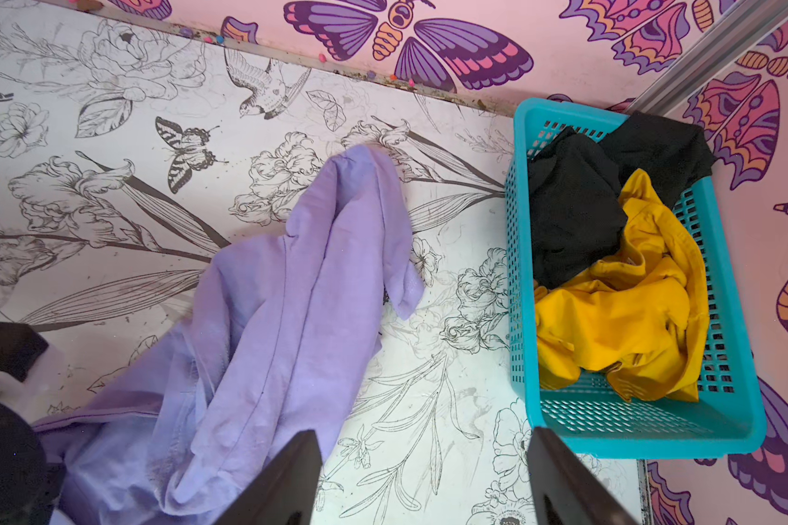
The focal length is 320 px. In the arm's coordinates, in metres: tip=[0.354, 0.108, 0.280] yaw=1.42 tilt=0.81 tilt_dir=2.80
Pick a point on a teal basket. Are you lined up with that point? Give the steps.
Teal basket: pixel (730, 295)
Spot straight below the gripper: (376, 401)
Offset right in the picture ~ 0.380 m
Offset up in the picture ~ 0.106 m
Picture right, in the arm's axes = (cos(yaw), sin(yaw)) = (cos(1.42), sin(1.42)) = (0.150, 0.989)
Picture up, in the arm's axes = (-sin(yaw), cos(yaw)) = (-0.989, 0.150)
Move = offset right * picture right + offset up * picture up = 0.380 * (0.150, 0.989) + 0.106 * (-0.989, 0.150) = (-0.048, 0.392) m
Goal = tip + move = (0.354, 0.108) + (-0.048, 0.392) = (0.306, 0.500) m
Distance to move = sqrt((-0.048)**2 + 0.392**2) = 0.395 m
Lined up (within 0.02 m)? 0.395 >= 0.02, so no
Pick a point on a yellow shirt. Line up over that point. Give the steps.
Yellow shirt: pixel (628, 311)
Spot straight below the gripper: (376, 401)
Offset right in the picture ~ 0.238 m
Offset up in the picture ~ 0.084 m
Picture right, in the arm's axes = (cos(yaw), sin(yaw)) = (cos(1.42), sin(1.42)) = (0.150, 0.989)
Picture up, in the arm's axes = (-sin(yaw), cos(yaw)) = (-0.989, 0.150)
Move = offset right * picture right + offset up * picture up = 0.238 * (0.150, 0.989) + 0.084 * (-0.989, 0.150) = (-0.047, 0.248) m
Goal = tip + move = (0.354, 0.108) + (-0.047, 0.248) = (0.307, 0.356) m
Distance to move = sqrt((-0.047)**2 + 0.248**2) = 0.252 m
Already lined up (within 0.02 m)? 0.252 >= 0.02, so no
